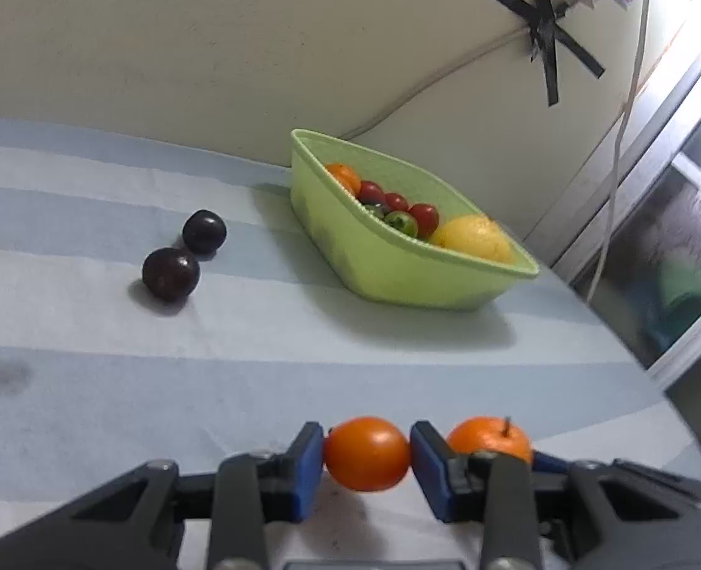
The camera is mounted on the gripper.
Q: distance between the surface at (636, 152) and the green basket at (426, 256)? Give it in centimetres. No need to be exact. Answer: roughly 54 centimetres
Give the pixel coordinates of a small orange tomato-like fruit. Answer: (367, 453)
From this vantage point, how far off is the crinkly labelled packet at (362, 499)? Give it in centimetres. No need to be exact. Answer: I don't see a crinkly labelled packet.
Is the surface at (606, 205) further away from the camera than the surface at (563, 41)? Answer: yep
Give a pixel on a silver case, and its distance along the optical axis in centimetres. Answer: No silver case in view, so I can't say.
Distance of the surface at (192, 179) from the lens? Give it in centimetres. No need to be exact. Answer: Approximately 31 centimetres.
